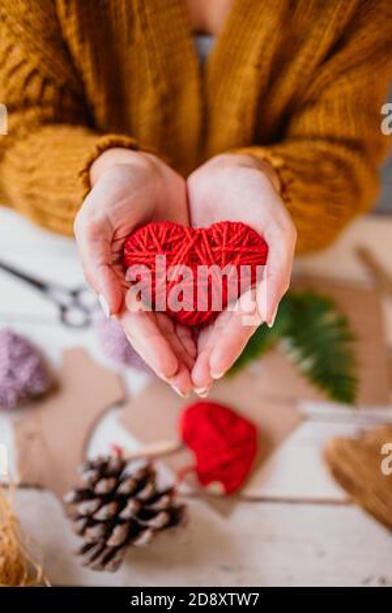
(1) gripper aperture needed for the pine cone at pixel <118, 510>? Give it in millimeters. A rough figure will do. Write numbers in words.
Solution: seventy-one millimetres
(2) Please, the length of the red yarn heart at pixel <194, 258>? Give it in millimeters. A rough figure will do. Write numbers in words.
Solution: eighty-seven millimetres
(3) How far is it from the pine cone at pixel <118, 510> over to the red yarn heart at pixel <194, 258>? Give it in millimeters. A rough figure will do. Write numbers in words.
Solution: two hundred seven millimetres
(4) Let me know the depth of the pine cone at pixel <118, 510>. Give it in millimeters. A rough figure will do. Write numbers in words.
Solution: seven hundred twenty-two millimetres
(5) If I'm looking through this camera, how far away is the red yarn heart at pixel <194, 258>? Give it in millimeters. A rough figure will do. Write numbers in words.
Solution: six hundred twenty-eight millimetres
